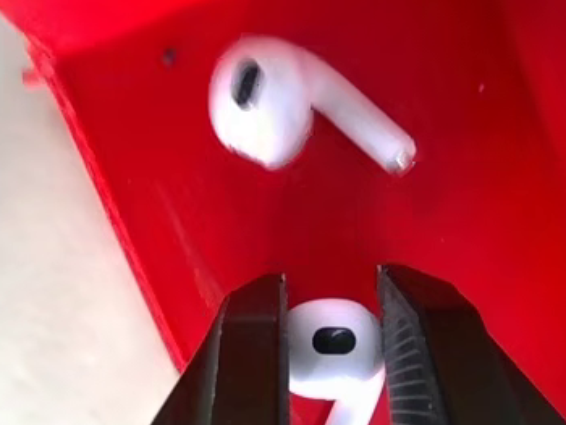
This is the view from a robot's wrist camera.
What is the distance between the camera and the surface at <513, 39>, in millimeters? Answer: 122 millimeters
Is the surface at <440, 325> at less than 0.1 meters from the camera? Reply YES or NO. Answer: YES
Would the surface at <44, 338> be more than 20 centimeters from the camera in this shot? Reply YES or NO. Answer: NO
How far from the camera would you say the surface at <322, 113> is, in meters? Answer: 0.115 meters
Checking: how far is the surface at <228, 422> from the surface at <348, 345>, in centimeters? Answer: 3.6 centimeters
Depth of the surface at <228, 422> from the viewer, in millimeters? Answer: 64 millimeters
